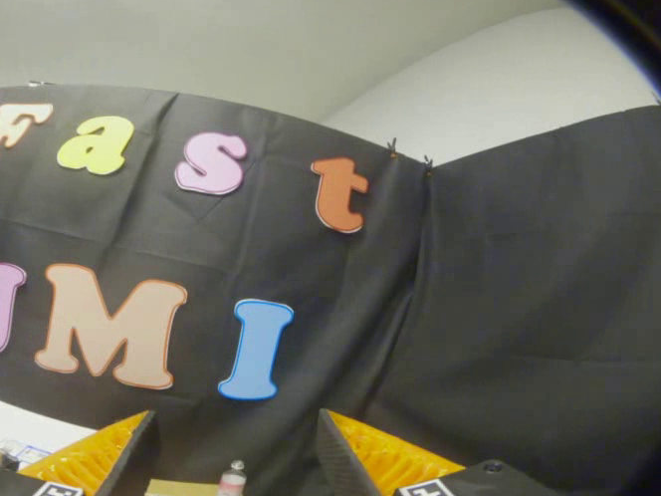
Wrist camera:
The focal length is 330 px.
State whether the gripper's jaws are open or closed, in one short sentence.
The gripper's jaws are open.
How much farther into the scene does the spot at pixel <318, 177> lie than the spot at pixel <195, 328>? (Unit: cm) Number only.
27.0
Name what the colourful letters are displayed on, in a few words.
A hanging black cloth
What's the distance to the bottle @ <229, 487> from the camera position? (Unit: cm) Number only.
52.5
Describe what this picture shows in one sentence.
A gripper with two orange-yellow fingers faces a black cloth backdrop with colourful letters reading "Fast" and, below it, "UMI" with the U partly cut off, while a small clear bottle-like object peeks in at the bottom.
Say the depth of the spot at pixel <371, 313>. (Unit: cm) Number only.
93.3
